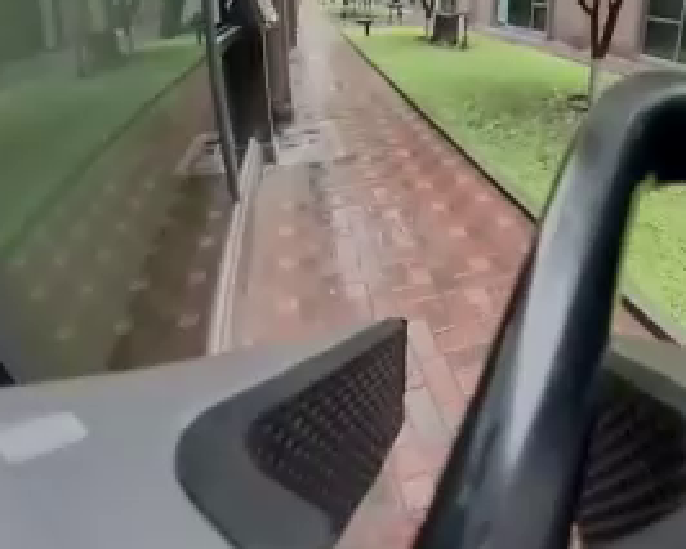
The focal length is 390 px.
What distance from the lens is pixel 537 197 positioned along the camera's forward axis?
6.903 feet

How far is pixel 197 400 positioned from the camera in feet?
0.29

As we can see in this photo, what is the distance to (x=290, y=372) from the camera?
98mm

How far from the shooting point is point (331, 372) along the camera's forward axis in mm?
103

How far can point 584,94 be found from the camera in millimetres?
3092

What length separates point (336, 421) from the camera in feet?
0.36

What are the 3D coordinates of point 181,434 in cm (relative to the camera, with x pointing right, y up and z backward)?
(-3.2, -3.1, -8.0)

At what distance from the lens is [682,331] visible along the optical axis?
1226 millimetres

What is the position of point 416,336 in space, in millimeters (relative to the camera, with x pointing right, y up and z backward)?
(298, -268, -1697)

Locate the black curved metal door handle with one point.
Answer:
(604, 238)

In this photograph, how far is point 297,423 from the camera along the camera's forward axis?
0.10m
